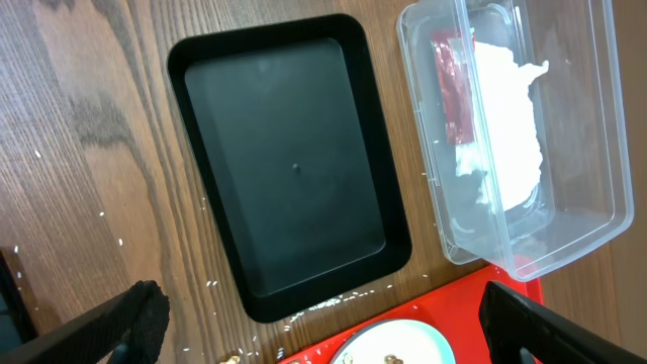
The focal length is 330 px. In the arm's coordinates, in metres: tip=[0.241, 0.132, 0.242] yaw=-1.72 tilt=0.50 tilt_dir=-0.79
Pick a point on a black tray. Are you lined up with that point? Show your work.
Black tray: at (275, 87)
Where the gripper would land: (245, 200)
Error right in the picture ≈ 0.031 m
Error up in the picture ≈ 0.118 m
Picture right, in the arm's axes = (cos(yaw), sin(yaw)) = (cos(-1.72), sin(-1.72)) = (-0.149, -0.989)
Picture up, in the arm's axes = (-sin(yaw), cos(yaw)) = (0.989, -0.149)
Move = error right × picture right + error up × picture up = 0.031 × (-0.149, -0.989) + 0.118 × (0.989, -0.149) = (0.112, -0.048) m
Goal = tip + move = (0.241, 0.132) + (0.112, -0.048) = (0.353, 0.084) m
Distance to move = √(0.112² + (-0.048)²) = 0.122 m
Lined up (within 0.02 m)? 0.122 ≥ 0.02, so no
